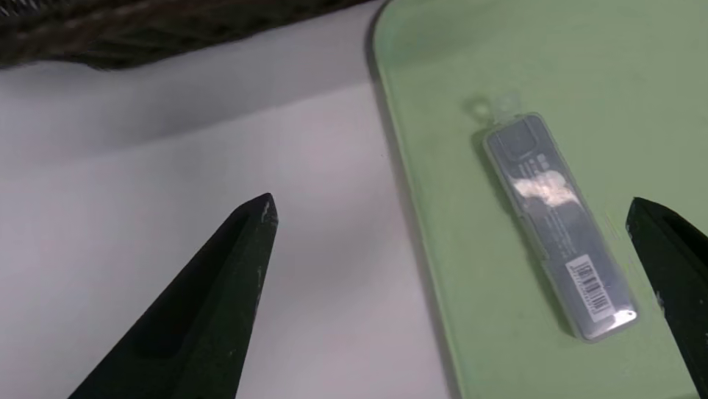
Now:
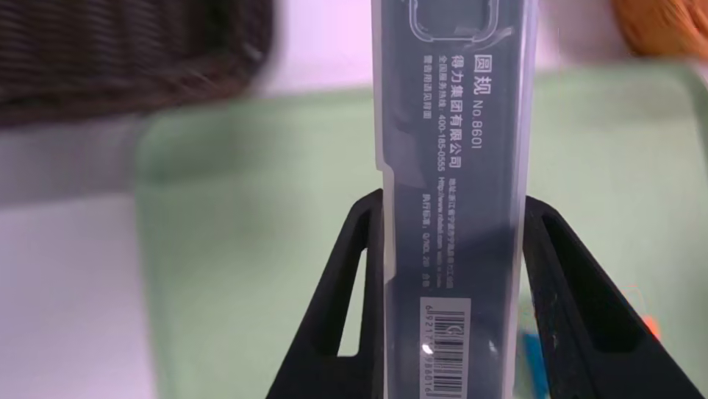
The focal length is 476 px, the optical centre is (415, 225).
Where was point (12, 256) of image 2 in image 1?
[275, 149]
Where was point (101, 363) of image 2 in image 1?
[359, 241]
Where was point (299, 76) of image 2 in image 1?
out of view
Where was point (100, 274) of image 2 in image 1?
[349, 159]
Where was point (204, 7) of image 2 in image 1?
out of view
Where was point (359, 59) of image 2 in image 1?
out of view
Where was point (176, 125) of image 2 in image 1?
[402, 9]
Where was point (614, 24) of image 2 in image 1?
out of view
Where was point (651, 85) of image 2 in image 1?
out of view
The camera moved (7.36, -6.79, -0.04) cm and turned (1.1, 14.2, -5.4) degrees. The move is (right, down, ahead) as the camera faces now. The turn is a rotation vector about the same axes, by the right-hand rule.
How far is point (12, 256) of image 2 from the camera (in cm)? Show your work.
Match in image 1: (275, 149)
Lens distortion: too large to triangulate
Depth by eye ≈ 25.6 cm
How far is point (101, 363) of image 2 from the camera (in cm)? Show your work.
Match in image 1: (359, 241)
Lens distortion: small
Without the rotation = (359, 241) rotated by (-1.1, -14.2, 5.4) degrees = (231, 240)
Shift in x = 231 − 101 = 130 px
Pixels from centre = 231 − 415 = -184 px
Depth = (focal length × move right − pixels from centre × move ahead) ÷ shift = (476 × 7.36 − (-184) × (-0.04)) ÷ 130 = (3503.36 − 7.36) ÷ 130 = 3496 ÷ 130 = 26.9 cm
